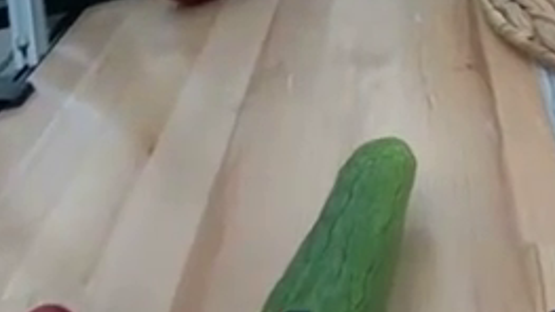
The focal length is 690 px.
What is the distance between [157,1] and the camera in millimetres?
604

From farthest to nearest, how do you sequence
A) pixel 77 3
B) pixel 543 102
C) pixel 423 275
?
pixel 77 3, pixel 543 102, pixel 423 275

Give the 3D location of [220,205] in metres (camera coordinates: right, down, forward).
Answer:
(-0.025, 0.023, 0.323)

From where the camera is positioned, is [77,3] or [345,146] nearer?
[345,146]

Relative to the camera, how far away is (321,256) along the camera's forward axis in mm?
219

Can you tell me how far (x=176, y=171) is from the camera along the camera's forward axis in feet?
1.19

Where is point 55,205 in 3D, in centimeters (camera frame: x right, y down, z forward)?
(-11.4, 2.7, 37.6)

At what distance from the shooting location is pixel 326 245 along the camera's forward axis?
8.80 inches

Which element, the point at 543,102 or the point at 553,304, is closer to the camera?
the point at 553,304

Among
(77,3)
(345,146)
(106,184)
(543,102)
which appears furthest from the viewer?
(77,3)

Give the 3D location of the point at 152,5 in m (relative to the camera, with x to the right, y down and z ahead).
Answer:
(-0.100, -0.124, 0.603)

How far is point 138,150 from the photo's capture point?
397 mm

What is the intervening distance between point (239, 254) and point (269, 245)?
1.3cm

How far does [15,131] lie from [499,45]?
0.31 metres

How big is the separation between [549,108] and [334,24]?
18.7 cm

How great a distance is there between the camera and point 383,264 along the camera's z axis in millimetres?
223

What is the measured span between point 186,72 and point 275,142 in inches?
5.26

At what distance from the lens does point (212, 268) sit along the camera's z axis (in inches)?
11.26

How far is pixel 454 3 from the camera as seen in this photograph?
0.42 metres

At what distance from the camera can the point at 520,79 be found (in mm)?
324

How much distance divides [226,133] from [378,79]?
8.7 cm

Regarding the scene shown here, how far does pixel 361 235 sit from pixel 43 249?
184mm

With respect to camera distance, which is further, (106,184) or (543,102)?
(106,184)
